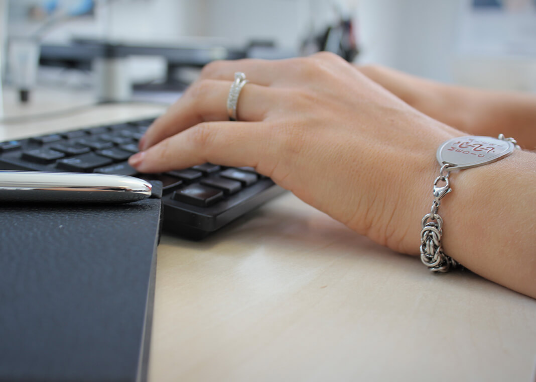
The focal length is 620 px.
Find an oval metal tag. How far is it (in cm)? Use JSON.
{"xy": [473, 151], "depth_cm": 22.6}
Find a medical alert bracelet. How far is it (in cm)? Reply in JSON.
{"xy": [449, 163], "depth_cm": 22.3}
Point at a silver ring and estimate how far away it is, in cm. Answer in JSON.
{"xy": [235, 94], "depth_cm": 26.6}
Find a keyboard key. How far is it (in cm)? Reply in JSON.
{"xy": [83, 162], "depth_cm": 24.2}
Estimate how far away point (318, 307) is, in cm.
18.1
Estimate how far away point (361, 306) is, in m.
0.183
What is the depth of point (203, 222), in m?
0.217
